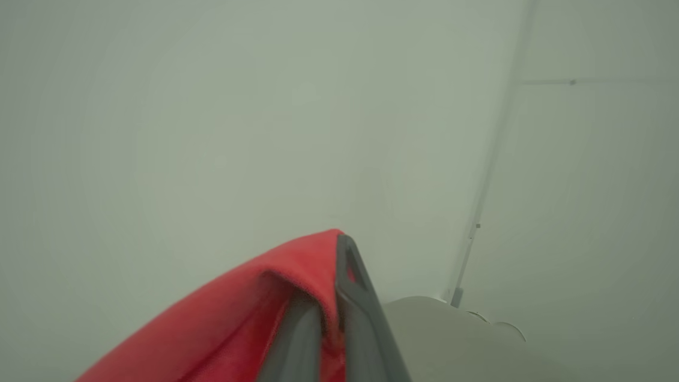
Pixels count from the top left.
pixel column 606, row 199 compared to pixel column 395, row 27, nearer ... pixel column 395, row 27
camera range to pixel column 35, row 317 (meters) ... 0.408
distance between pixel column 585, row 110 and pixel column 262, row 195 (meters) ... 0.834
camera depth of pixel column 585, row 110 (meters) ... 0.779
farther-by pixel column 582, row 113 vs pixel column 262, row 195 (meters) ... 0.231
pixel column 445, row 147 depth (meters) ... 0.853
